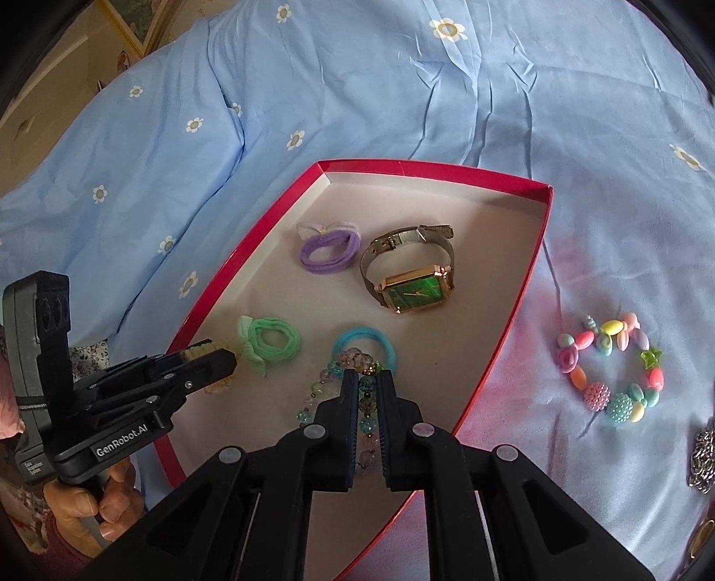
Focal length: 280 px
- quick q: the gold watch at (413, 272) farther from cam than the spot at pixel (227, 296)? (yes/no)
- No.
- The red-rimmed tray at (250, 250) or the spot at pixel (160, 272), which one's closer?
- The red-rimmed tray at (250, 250).
- Estimate the real-world distance between the gold watch at (413, 272) and the bedspread at (402, 90). Measure in inches.
- Approx. 12.8 in.
- quick check: the spot at pixel (343, 414) or the spot at pixel (526, 175) closer to cam?
- The spot at pixel (343, 414).
- In this picture, how far from the camera is the bedspread at (402, 90), in inches?
- Approx. 11.4 in.
- what is distance of the spot at pixel (431, 526) to the camera
Measure in inches.
- Approx. 1.7 in.
